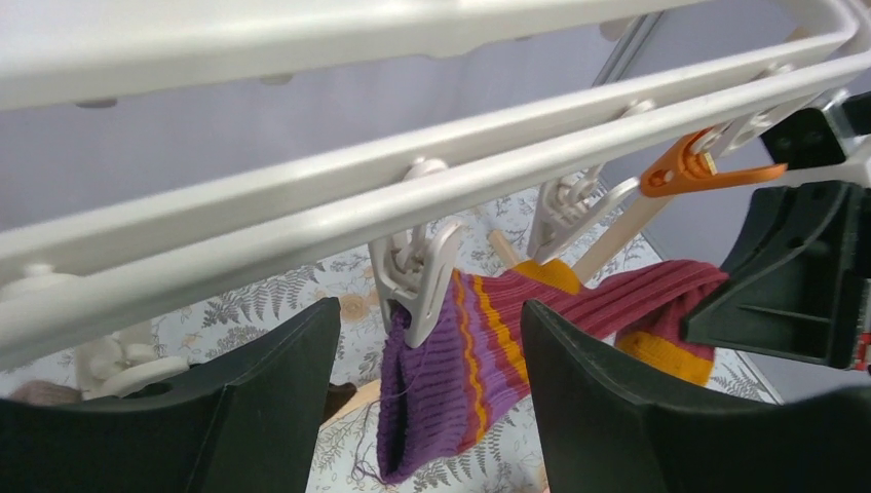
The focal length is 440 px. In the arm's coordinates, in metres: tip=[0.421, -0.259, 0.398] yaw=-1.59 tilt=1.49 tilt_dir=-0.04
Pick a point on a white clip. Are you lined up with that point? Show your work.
White clip: pixel (416, 277)
Going straight down, the gripper lands at: (431, 306)
Error right in the picture ≈ -0.008 m
Error up in the picture ≈ 0.000 m
Picture right, in the arm's axes = (cos(yaw), sin(yaw)) = (cos(-1.59), sin(-1.59)) = (-0.019, -1.000)
Picture up, in the arm's axes = (-sin(yaw), cos(yaw)) = (1.000, -0.019)
Move = error right × picture right + error up × picture up = -0.008 × (-0.019, -1.000) + 0.000 × (1.000, -0.019) = (0.000, 0.008) m
New position = tip + move = (0.421, -0.259) + (0.000, 0.008) = (0.421, -0.251) m
Distance to move = √(0.000² + 0.008²) = 0.008 m
Lined up (within 0.02 m)? 0.008 < 0.02, so yes
